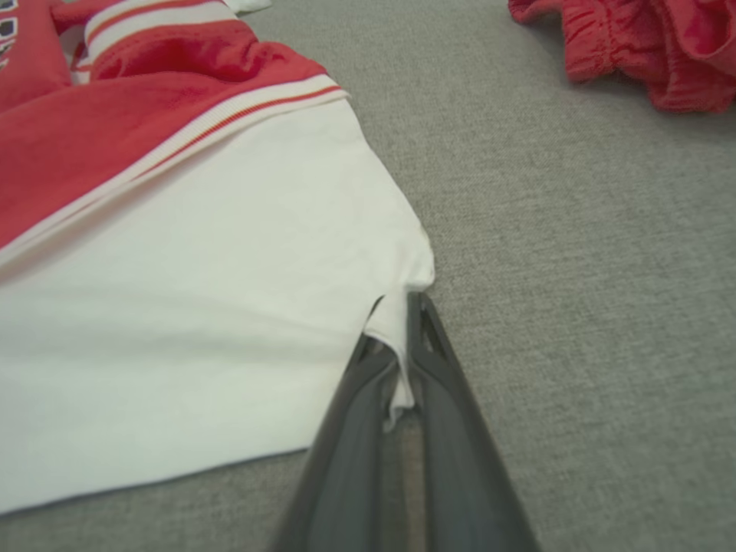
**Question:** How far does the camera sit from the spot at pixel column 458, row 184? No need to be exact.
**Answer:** 13cm

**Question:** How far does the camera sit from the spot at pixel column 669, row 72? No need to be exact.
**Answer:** 13cm

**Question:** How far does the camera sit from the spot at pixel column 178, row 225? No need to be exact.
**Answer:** 12cm

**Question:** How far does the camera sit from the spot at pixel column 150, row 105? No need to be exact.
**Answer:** 14cm

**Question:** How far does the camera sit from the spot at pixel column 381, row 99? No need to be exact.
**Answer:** 16cm

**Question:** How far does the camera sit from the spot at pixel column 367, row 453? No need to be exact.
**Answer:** 6cm

